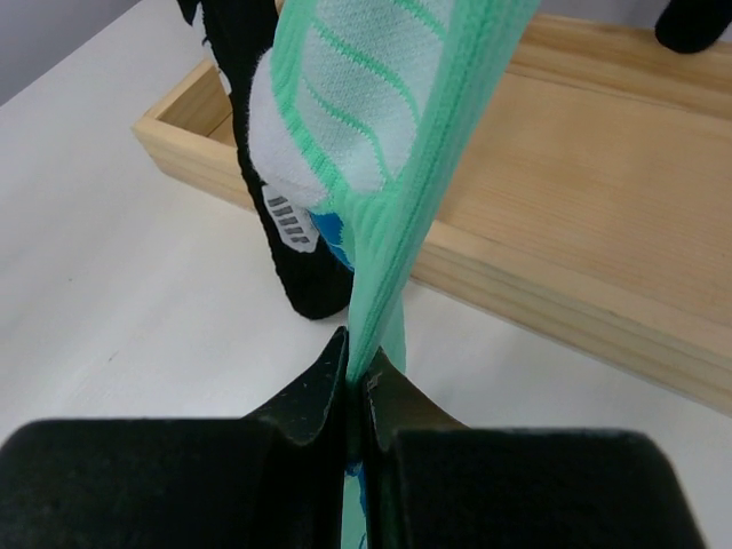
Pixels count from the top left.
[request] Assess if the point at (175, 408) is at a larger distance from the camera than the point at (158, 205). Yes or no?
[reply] no
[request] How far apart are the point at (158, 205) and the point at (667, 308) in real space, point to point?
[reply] Estimated: 36.1 centimeters.
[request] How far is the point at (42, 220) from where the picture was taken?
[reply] Depth: 38.1 centimeters.
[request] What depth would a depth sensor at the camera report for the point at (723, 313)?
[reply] I'd say 25.2 centimeters.
